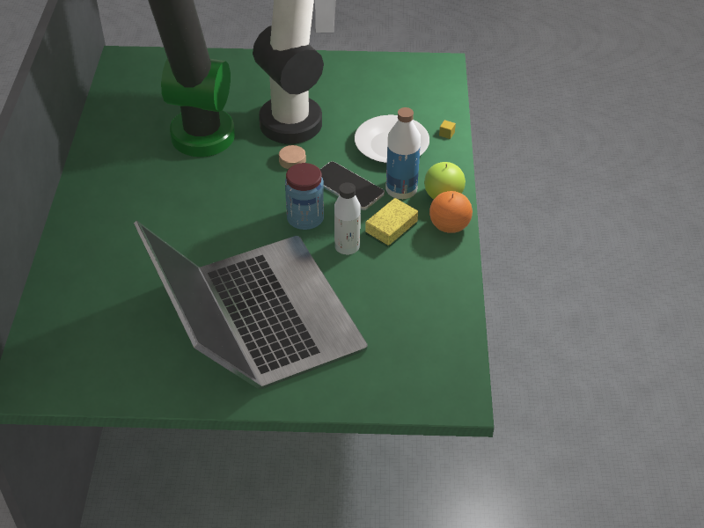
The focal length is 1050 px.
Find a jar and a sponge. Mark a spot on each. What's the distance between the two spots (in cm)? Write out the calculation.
Jar: pixel (304, 196), depth ≈ 199.7 cm
Sponge: pixel (392, 223), depth ≈ 203.1 cm
Offset across the image ≈ 17.3 cm
Depth offset = 203.1 - 199.7 = 3.4 cm
Distance = √(offset across the image² + depth offset²) = √(17.3² + 3.4²) = 17.6 cm
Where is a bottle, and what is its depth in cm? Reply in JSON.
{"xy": [347, 220], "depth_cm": 195.5}
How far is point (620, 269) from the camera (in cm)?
294.7
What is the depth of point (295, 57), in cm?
209.8
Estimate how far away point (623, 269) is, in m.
2.947
